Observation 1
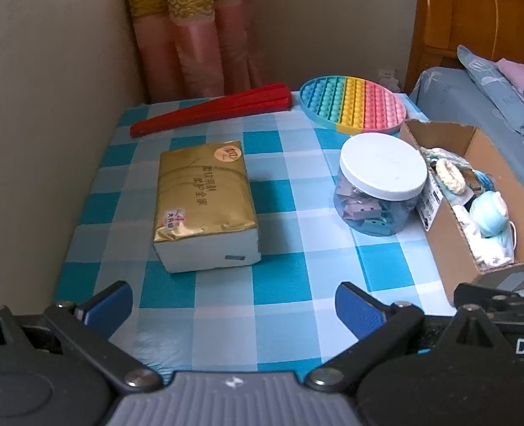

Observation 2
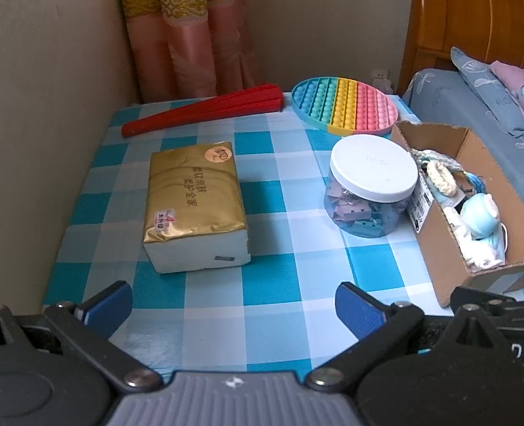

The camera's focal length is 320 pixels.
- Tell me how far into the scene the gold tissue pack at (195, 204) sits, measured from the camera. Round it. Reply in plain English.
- About 0.28 meters from the camera.
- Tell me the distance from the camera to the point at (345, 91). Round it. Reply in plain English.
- 0.54 meters.
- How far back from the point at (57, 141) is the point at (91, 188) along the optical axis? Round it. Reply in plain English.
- Something like 0.06 meters.
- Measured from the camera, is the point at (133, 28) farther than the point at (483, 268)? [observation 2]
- yes
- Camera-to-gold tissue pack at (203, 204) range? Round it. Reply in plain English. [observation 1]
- 0.28 meters.
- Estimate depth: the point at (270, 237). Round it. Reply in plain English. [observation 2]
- The depth is 0.34 meters.
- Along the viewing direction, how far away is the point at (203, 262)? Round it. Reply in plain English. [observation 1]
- About 0.29 meters from the camera.
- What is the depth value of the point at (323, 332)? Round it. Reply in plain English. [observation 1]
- Its depth is about 0.26 meters.
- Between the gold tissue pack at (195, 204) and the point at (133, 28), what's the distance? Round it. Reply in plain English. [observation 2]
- I'd say 0.49 meters.
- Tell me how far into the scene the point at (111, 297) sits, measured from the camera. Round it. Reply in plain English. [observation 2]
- I'd estimate 0.10 meters.
